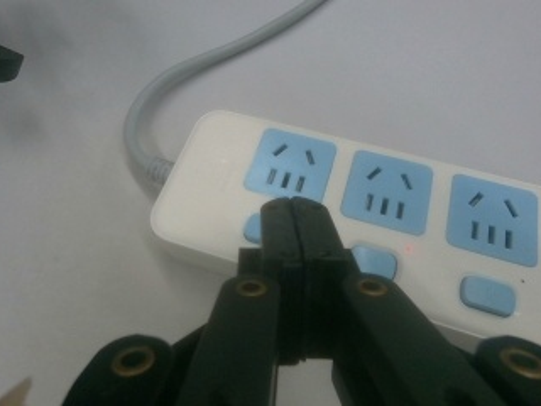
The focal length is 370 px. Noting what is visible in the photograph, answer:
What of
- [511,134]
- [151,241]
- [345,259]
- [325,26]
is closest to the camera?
[345,259]

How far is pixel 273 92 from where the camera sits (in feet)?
0.72

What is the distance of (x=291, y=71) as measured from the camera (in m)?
0.23

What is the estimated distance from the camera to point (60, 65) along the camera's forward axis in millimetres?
233

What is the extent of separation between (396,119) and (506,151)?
60mm

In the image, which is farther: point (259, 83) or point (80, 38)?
point (80, 38)

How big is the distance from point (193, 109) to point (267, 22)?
86 millimetres

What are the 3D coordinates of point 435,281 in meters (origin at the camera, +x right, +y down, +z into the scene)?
(0.061, 0.029, 0.139)

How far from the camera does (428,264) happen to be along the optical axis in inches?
5.57

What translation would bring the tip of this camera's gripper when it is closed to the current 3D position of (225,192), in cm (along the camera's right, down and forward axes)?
(-2.4, -1.1, 4.4)

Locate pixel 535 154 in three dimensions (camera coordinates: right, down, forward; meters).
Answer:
(0.141, -0.026, 0.200)

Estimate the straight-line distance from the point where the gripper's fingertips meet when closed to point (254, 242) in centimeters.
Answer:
3.7

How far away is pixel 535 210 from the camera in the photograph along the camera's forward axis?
0.15 meters

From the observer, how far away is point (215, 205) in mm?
154

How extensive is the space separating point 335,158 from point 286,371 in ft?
0.30

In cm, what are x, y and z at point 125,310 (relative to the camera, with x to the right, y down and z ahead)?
(-6.5, 4.8, 16.3)

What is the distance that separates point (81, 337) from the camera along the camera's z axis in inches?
6.19

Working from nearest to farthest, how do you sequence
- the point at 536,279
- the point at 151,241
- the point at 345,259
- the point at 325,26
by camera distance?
the point at 345,259, the point at 536,279, the point at 151,241, the point at 325,26

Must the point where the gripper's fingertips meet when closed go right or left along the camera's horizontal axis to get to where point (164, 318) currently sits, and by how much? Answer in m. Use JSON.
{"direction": "left", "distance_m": 0.052}

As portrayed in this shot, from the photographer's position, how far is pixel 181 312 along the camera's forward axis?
0.16m

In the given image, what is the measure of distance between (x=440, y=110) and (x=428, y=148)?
28 mm

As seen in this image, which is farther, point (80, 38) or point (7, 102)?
point (80, 38)

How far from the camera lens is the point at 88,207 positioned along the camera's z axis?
18.6 centimetres

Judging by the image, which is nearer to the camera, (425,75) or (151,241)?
(151,241)

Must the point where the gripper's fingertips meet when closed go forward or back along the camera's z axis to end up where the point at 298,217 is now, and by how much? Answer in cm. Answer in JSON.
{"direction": "back", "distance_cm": 1.8}

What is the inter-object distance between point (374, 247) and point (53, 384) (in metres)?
0.14

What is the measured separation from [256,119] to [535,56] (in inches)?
7.40
